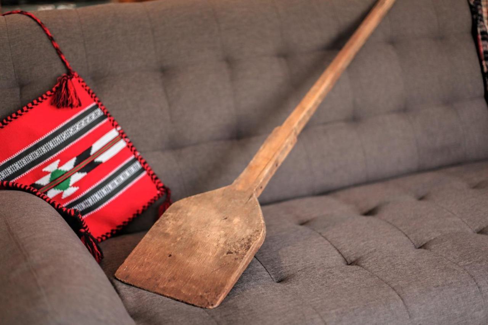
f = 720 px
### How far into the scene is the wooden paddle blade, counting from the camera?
1.44 m

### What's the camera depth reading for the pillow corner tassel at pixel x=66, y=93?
1.63 m

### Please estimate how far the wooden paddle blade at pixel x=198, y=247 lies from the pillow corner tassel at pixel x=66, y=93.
0.49 m

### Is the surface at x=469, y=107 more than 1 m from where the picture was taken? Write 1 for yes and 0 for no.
1

